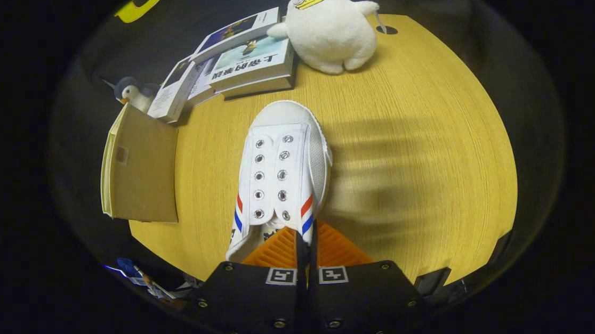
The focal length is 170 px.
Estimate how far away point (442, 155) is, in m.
0.203
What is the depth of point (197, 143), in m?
0.324
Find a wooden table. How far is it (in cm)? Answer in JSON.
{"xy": [414, 167], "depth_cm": 21.0}
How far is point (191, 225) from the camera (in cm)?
26.4
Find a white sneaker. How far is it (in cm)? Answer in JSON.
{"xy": [283, 167], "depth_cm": 12.9}
